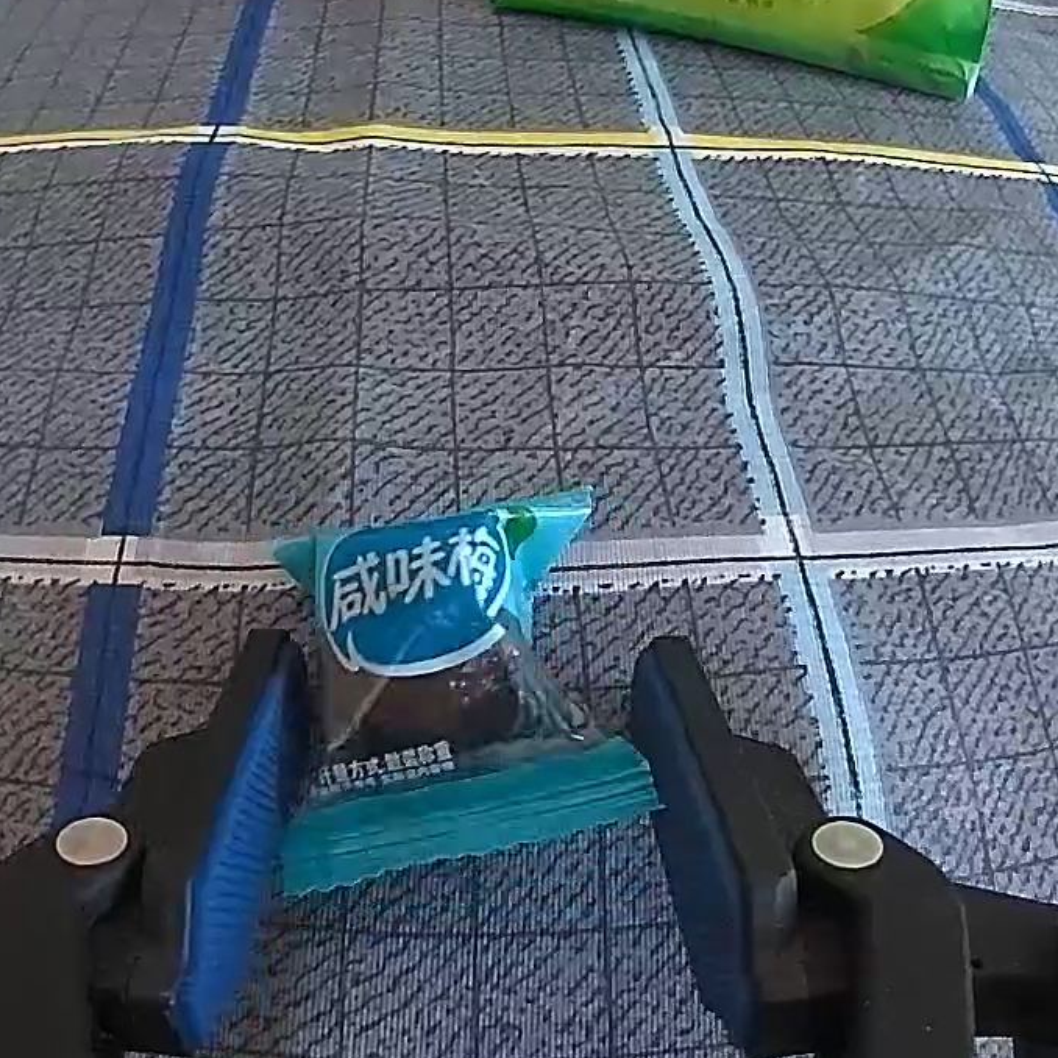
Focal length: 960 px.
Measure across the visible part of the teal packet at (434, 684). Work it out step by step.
Actual size ≈ 3.9 cm
Endpoints: (399, 522), (471, 853)
Size in the image = √((471 − 399)² + (853 − 522)²) = 339 px
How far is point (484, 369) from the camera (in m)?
0.165
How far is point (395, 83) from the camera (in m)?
0.223
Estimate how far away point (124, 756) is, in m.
0.119
